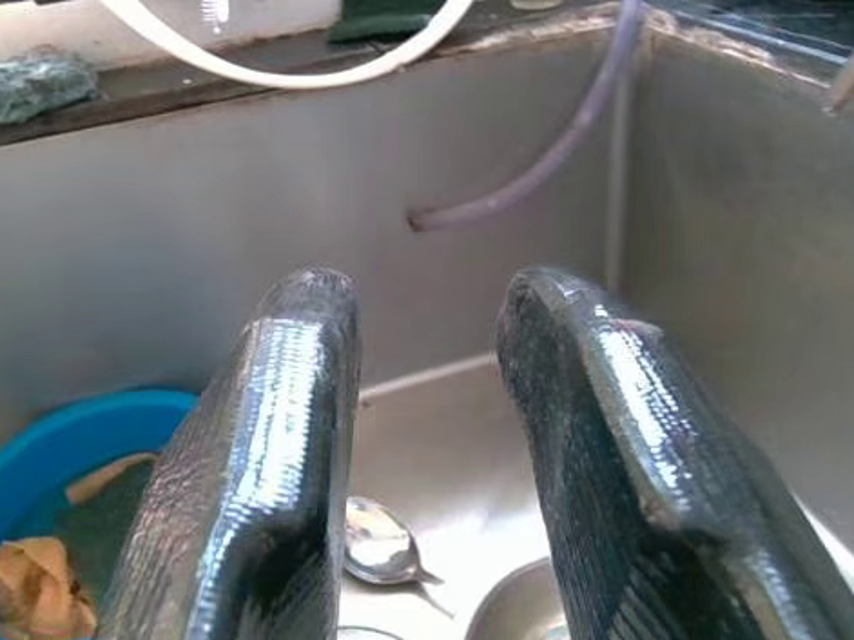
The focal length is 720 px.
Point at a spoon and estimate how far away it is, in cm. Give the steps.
Location: (379, 543)
Opposite edges: (390, 512), (390, 584)
Apparent span = 584 − 512 = 72 px
True span ≈ 3.7 cm
Depth = focal length × true span ÷ apparent span = 720 × 3.7 ÷ 72 = 37.0 cm
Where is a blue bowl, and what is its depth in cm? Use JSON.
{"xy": [29, 501], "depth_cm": 40.7}
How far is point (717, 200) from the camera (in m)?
0.379
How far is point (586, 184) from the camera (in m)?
0.459
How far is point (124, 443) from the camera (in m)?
0.428
